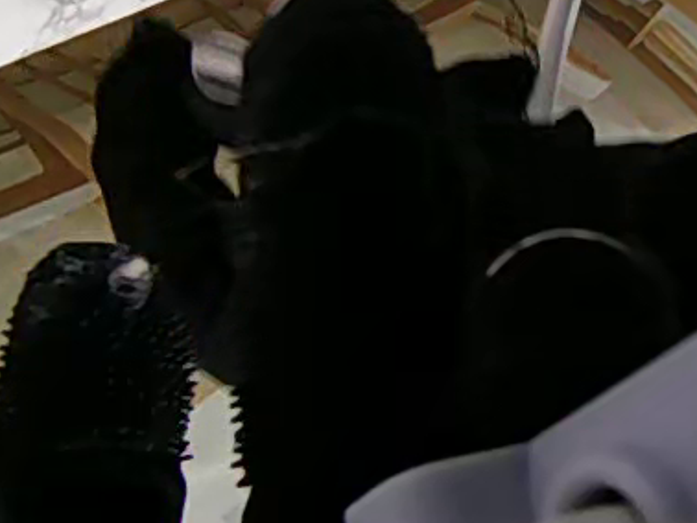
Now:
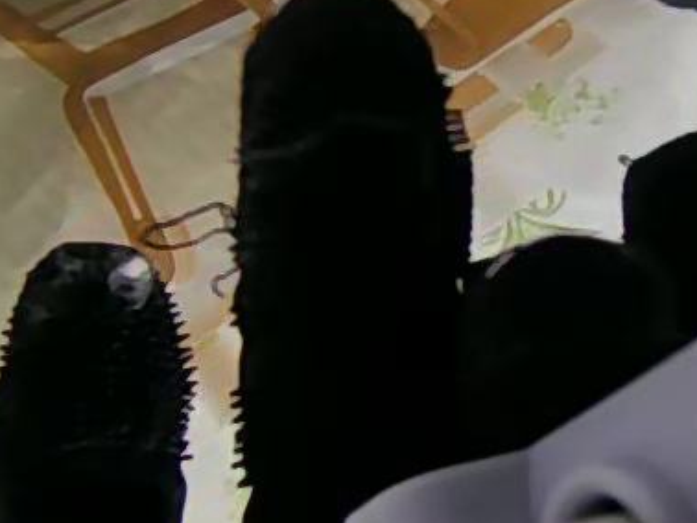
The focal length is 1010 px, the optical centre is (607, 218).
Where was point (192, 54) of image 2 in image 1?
[27, 227]
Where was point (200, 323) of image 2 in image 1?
hidden
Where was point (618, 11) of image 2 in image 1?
hidden
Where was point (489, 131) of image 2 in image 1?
hidden
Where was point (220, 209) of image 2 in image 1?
hidden
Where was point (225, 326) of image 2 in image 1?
hidden
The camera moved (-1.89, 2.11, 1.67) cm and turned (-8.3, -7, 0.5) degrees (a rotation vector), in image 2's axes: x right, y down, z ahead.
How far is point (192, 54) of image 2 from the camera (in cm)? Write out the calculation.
Match in image 1: (27, 227)
Lens distortion: small
Corrected for the turn = (27, 227) rotated by (8.3, 7, -0.5) degrees = (177, 88)
Parallax in y = 88 − 54 = 34 px
Pixels from centre = 88 − 218 = -130 px
Depth = (focal length × move down − pixels from centre × move ahead) / parallax = (1010 × 2.11 − (-130) × 1.67) / 34 = (2131.1 − (-217.1)) / 34 = 2348.2 / 34 = 69.1 cm
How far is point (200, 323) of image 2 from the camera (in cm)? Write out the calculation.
Match in image 1: hidden, so can't triangulate
Depth by eye ≈ 61.8 cm
